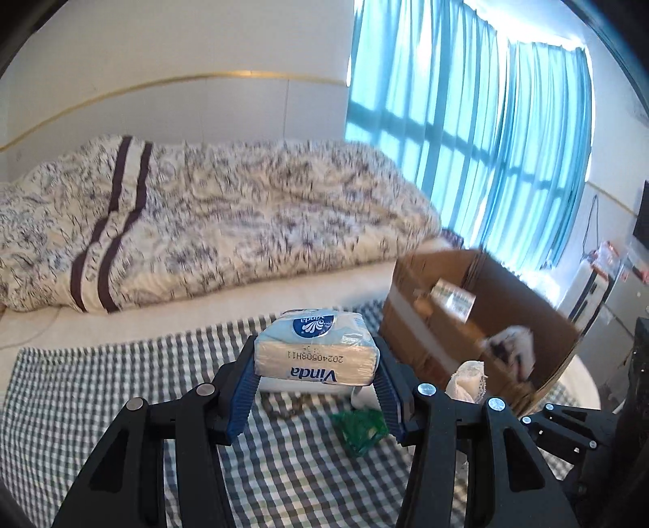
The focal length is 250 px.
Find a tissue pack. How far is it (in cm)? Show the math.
Pixel: (316, 349)
Edges: (255, 341), (378, 349)
Span in the image = sqrt((378 - 255)**2 + (349 - 341)**2) = 123 px
Real span ~ 4.8 cm
Distance from the camera = focal length * real span / span in the image = 250 * 4.8 / 123 = 9.8 cm
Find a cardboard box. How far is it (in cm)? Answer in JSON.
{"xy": [523, 321], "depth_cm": 31.5}
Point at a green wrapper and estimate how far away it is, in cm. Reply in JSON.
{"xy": [359, 431], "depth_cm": 25.5}
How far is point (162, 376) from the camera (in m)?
0.299
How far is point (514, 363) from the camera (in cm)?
24.7
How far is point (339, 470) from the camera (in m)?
0.224
